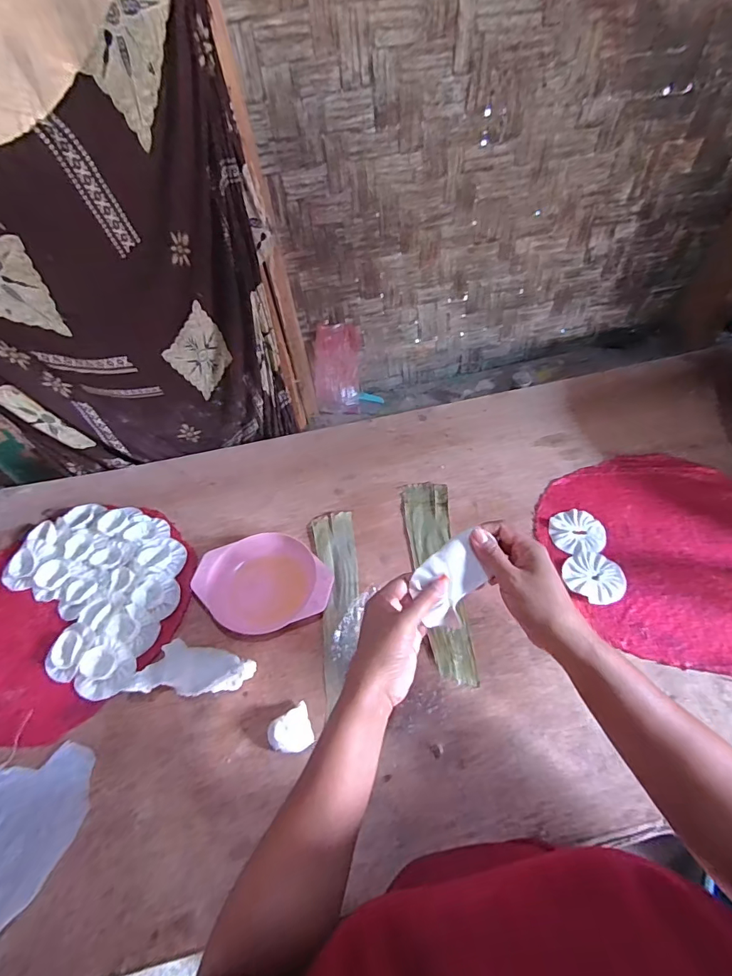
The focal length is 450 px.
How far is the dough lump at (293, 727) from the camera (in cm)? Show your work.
Opposite edges: (301, 701), (300, 753)
Actual size: about 5.8 cm
Size in the image = sqrt((301 - 300)^2 + (753 - 701)^2) = 52 px
Distance = focal length * actual size / size in the image = 450 * 5.8 / 52 = 50.2 cm
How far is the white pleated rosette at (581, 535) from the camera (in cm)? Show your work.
Opposite edges: (547, 531), (606, 531)
Actual size: about 8.4 cm
Size in the image = 606 - 547 = 59 px
Distance = focal length * actual size / size in the image = 450 * 8.4 / 59 = 64.1 cm
